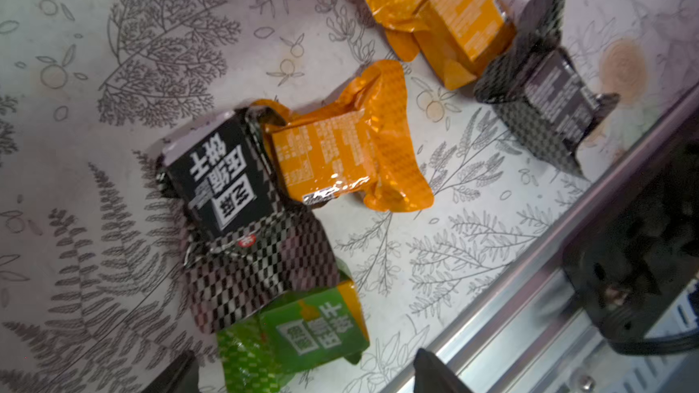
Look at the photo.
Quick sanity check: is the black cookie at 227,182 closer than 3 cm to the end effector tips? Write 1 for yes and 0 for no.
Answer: 0
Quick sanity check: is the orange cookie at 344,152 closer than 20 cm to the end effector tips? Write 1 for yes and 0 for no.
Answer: 1
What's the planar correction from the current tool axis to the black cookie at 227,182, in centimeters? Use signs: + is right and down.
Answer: -3.1, -5.1
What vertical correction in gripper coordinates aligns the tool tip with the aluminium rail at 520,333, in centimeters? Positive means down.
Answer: 3.9
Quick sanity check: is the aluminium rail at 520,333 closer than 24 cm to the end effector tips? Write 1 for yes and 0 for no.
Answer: 1
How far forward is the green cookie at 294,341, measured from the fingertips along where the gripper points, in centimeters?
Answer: 1.0
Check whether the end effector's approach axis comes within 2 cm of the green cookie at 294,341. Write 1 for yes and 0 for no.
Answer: 1
